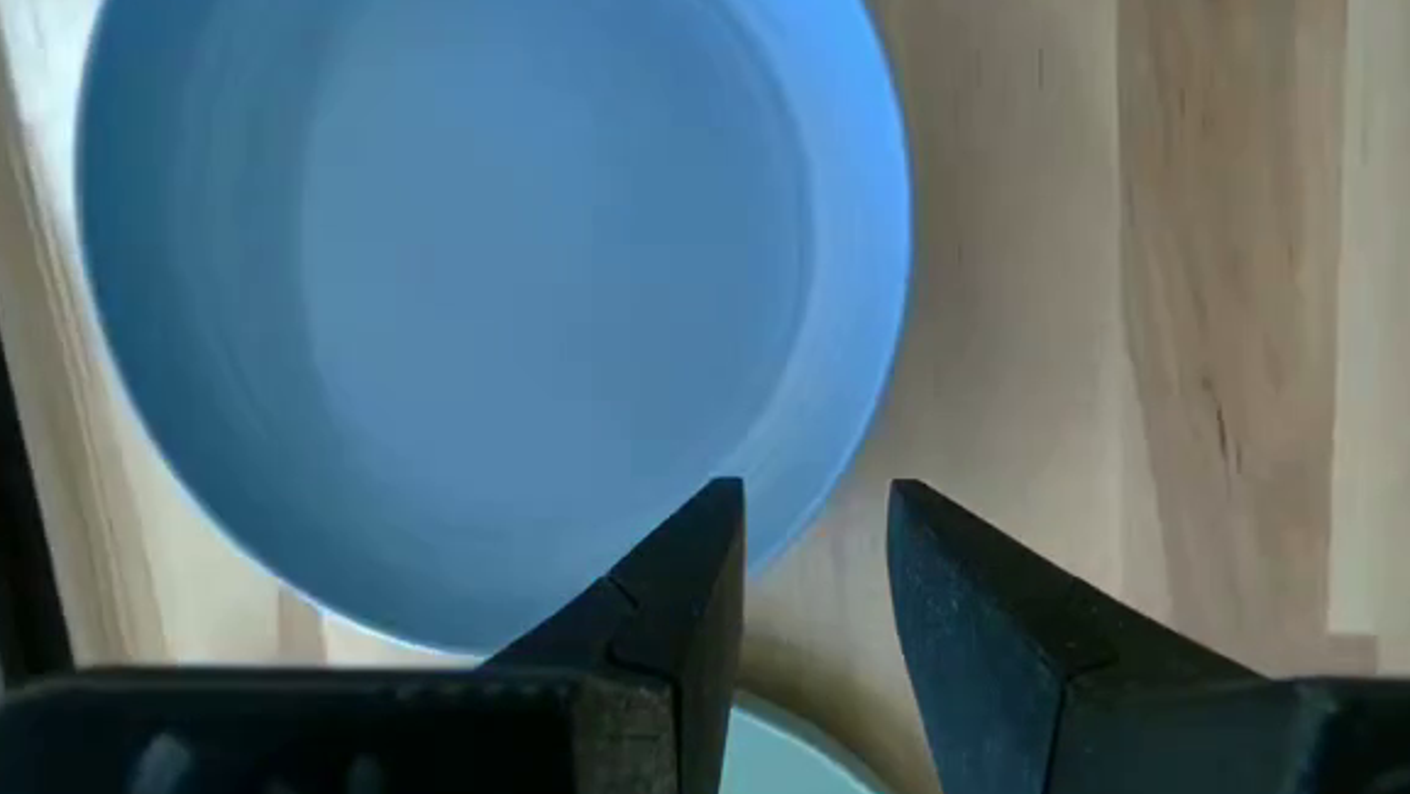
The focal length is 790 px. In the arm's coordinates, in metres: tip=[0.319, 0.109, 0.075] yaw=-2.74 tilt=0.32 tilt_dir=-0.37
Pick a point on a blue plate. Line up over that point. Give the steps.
Blue plate: at (494, 191)
Going straight down, the gripper lands at: (865, 437)
Offset right in the picture ~ -0.097 m
Offset up in the picture ~ 0.055 m
Picture right, in the arm's axes = (cos(yaw), sin(yaw)) = (cos(-2.74), sin(-2.74)) = (-0.920, -0.391)
Picture up, in the arm's axes = (-sin(yaw), cos(yaw)) = (0.391, -0.920)
Move = offset right * picture right + offset up * picture up = -0.097 * (-0.920, -0.391) + 0.055 * (0.391, -0.920) = (0.111, -0.013) m
Goal = tip + move = (0.319, 0.109) + (0.111, -0.013) = (0.430, 0.096) m
Distance to move = sqrt(0.111**2 + (-0.013)**2) = 0.112 m
Already lined up (within 0.02 m)? 0.112 >= 0.02, so no
